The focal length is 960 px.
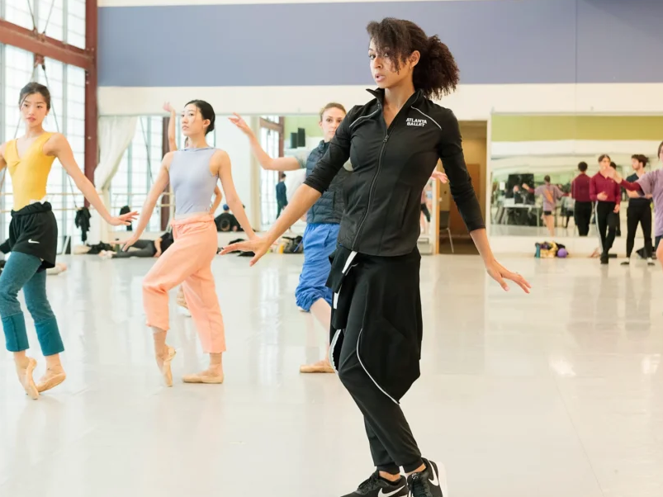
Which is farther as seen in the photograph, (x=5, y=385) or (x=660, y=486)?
(x=5, y=385)

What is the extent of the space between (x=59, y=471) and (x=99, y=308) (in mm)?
5650

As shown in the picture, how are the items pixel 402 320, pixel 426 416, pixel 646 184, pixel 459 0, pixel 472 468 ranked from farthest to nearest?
1. pixel 459 0
2. pixel 646 184
3. pixel 426 416
4. pixel 472 468
5. pixel 402 320

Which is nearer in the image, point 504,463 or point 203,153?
point 504,463

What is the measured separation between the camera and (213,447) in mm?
4340

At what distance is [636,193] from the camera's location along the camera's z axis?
10313 millimetres

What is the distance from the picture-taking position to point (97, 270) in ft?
46.1

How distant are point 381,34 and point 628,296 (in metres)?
8.54

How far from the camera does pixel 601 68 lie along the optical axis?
1889cm

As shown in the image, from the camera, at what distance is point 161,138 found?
66.9ft

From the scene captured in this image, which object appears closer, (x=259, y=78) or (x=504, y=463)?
(x=504, y=463)

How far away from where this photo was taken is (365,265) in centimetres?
344

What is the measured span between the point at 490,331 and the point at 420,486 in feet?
16.0

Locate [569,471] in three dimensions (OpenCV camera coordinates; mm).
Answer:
(991, 931, 4039)

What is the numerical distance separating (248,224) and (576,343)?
10.2ft

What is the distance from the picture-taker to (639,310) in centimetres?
988

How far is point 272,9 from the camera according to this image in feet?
63.8

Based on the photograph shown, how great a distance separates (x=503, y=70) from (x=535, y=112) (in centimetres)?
105

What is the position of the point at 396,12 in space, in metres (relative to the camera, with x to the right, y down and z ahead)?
(1.31, -4.73, 19.31)

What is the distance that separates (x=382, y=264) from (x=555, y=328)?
17.5ft

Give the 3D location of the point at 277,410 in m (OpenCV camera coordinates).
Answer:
(-0.29, 0.87, 5.13)

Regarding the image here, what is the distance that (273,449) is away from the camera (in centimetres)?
434

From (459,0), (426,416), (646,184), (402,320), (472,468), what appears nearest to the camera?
(402,320)
